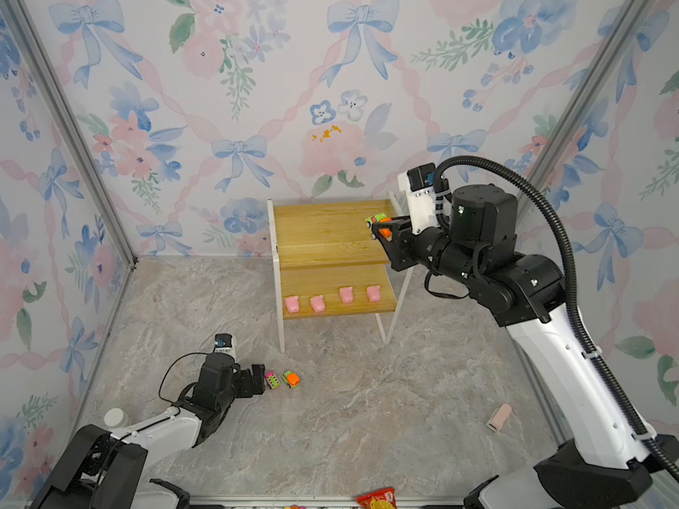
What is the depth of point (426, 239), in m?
0.53
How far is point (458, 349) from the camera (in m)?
1.01
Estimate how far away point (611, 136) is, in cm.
79.7
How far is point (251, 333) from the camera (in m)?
1.05
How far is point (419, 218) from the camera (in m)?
0.54
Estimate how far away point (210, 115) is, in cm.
91.0
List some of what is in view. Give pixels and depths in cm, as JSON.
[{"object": "green orange mixer toy truck", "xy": [292, 379], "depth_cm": 93.3}]
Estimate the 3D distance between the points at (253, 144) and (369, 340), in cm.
60.4
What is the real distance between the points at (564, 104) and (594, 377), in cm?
77.9
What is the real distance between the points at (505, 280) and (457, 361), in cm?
63.2
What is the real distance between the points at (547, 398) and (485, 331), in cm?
22.2
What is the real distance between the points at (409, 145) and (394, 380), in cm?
60.7
